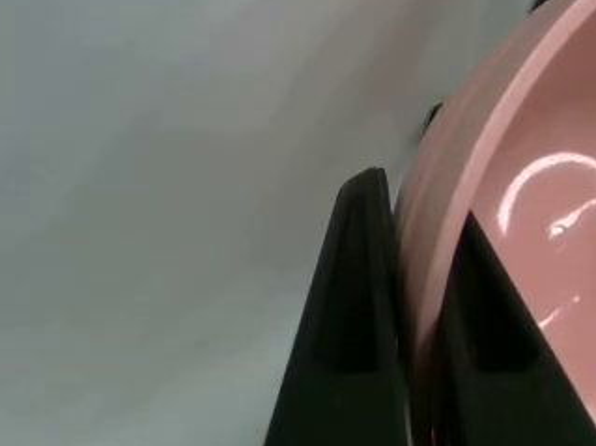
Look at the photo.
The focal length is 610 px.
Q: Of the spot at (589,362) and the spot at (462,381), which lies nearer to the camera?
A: The spot at (462,381)
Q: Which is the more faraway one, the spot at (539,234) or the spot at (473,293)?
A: The spot at (539,234)
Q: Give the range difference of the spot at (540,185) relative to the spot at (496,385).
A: 8 centimeters
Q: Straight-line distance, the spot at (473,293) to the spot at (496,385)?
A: 2 centimeters
